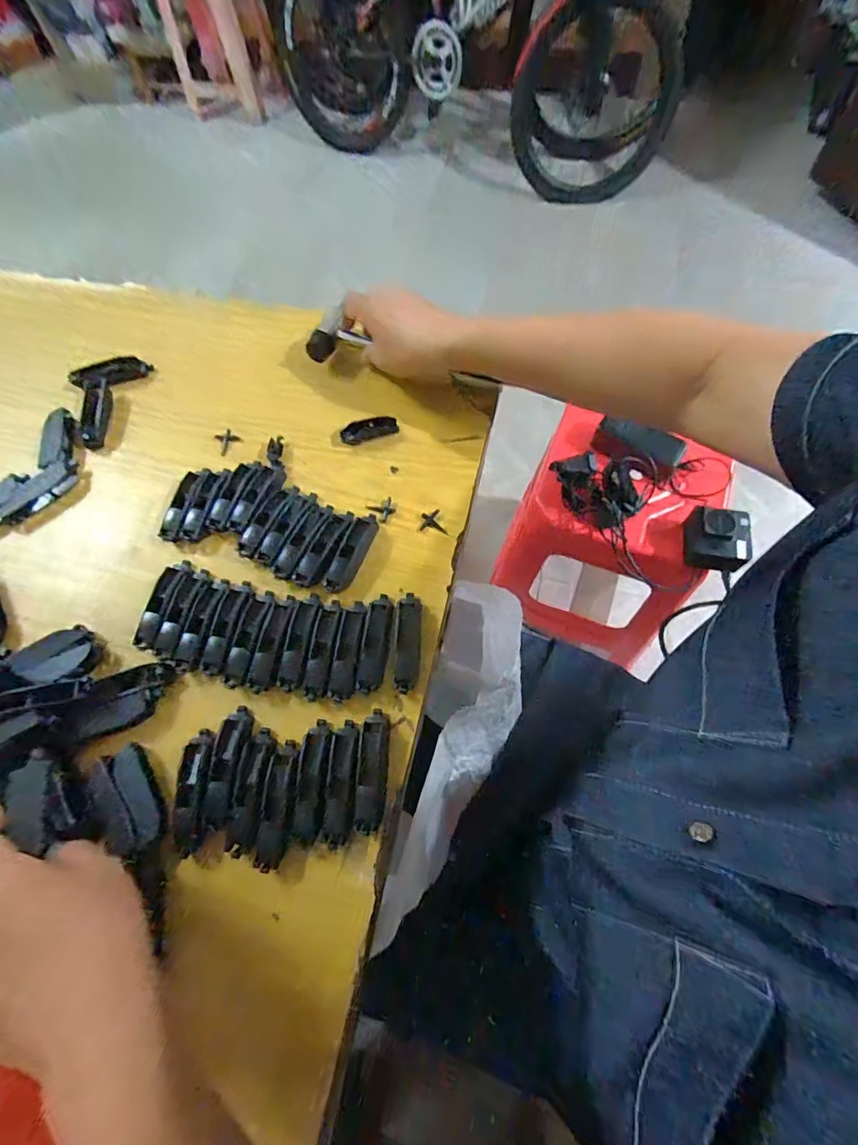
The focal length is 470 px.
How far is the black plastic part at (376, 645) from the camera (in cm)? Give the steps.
Opposite edges: (384, 596), (365, 694)
Real size: about 7.4 cm
Size in pixels = sqrt((384 - 365)^2 + (694 - 596)^2) = 100 px
Distance = focal length * real size / size in pixels = 470 * 7.4 / 100 = 34.8 cm
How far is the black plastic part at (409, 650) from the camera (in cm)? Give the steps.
Opposite edges: (412, 594), (404, 694)
Real size: about 7.4 cm
Size in pixels = sqrt((412 - 404)^2 + (694 - 594)^2) = 100 px
Distance = focal length * real size / size in pixels = 470 * 7.4 / 100 = 34.8 cm
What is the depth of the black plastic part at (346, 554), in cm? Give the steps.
Opposite edges: (371, 516), (330, 593)
Real size: about 7.1 cm
Size in pixels = sqrt((371 - 330)^2 + (593 - 516)^2) = 87 px
Distance = focal length * real size / size in pixels = 470 * 7.1 / 87 = 38.4 cm
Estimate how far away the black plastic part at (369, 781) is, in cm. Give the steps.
Opposite edges: (378, 711), (366, 836)
Real size: about 8.3 cm
Size in pixels = sqrt((378 - 366)^2 + (836 - 711)^2) = 126 px
Distance = focal length * real size / size in pixels = 470 * 8.3 / 126 = 31.0 cm
